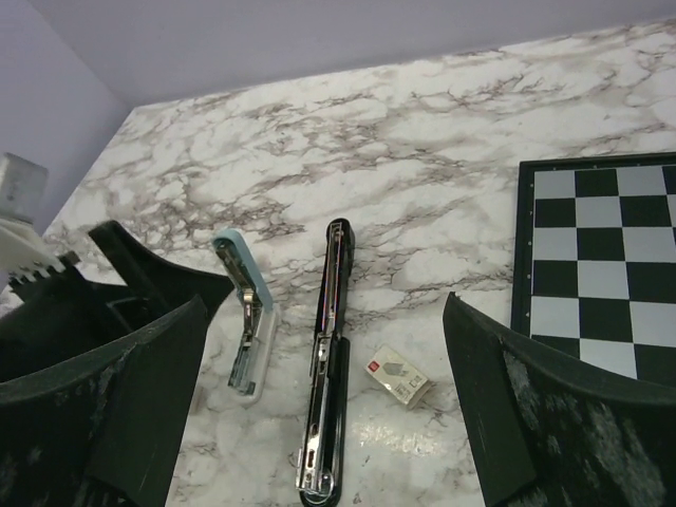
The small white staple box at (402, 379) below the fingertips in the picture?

yes

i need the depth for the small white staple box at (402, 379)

36.2 cm

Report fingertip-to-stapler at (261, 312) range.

30.6 cm

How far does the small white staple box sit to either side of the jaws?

right: 6.1 cm

